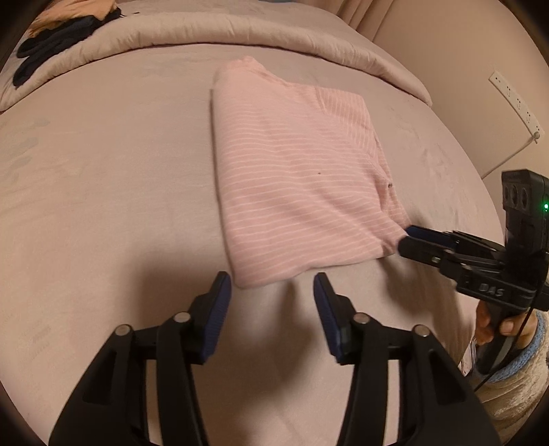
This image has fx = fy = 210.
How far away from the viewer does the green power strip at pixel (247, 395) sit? Not visible.
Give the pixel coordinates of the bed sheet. (102, 192)
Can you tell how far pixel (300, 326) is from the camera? 126 mm.
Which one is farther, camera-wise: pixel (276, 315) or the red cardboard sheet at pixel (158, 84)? No red cardboard sheet in this image.
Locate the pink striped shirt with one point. (294, 178)
